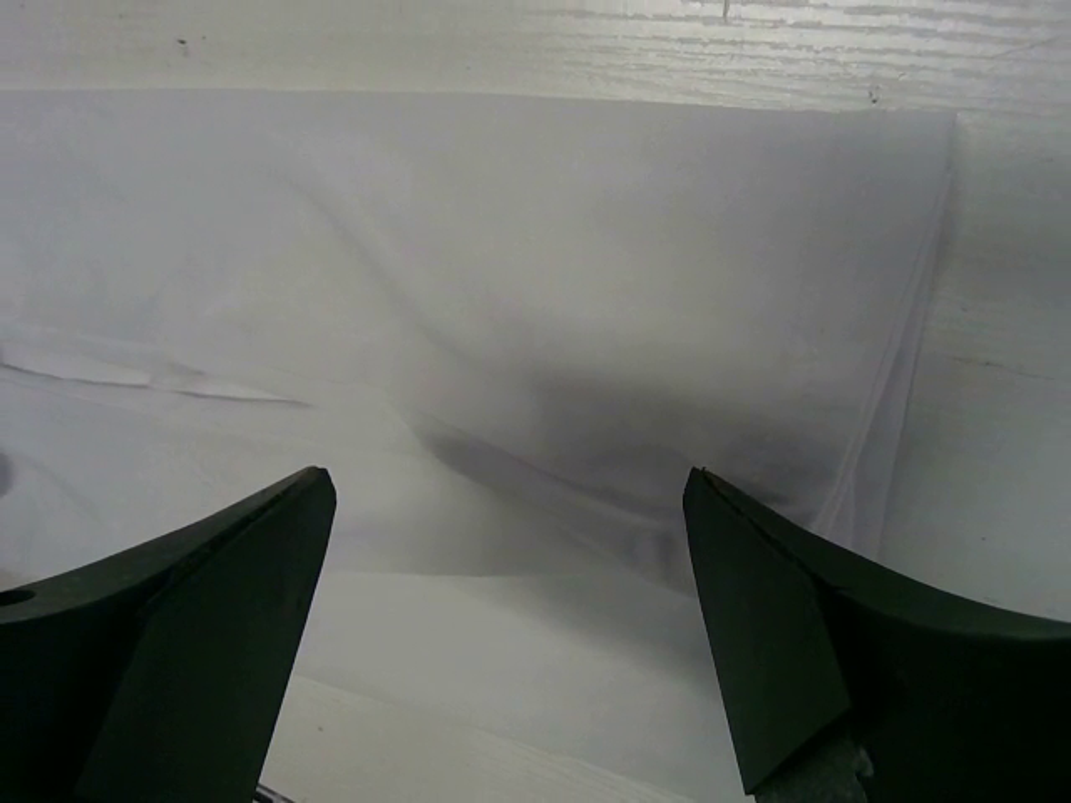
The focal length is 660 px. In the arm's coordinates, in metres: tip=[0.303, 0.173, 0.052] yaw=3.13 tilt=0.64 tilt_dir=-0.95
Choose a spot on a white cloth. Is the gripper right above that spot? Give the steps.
White cloth: pixel (504, 310)
Going straight down, the gripper lands at: (568, 424)
Offset right in the picture: about -0.019 m
Offset up in the picture: about 0.031 m
Picture right, in the arm's axes = (cos(yaw), sin(yaw)) = (cos(3.13), sin(3.13)) = (-1.000, 0.012)
Picture up, in the arm's axes = (-sin(yaw), cos(yaw)) = (-0.012, -1.000)
Move = offset right * picture right + offset up * picture up = -0.019 * (-1.000, 0.012) + 0.031 * (-0.012, -1.000) = (0.019, -0.031) m
New position = tip + move = (0.303, 0.173) + (0.019, -0.031) = (0.322, 0.142) m
Distance to move = sqrt(0.019^2 + (-0.031)^2) = 0.036 m
Lined up (within 0.02 m)? 0.036 >= 0.02, so no
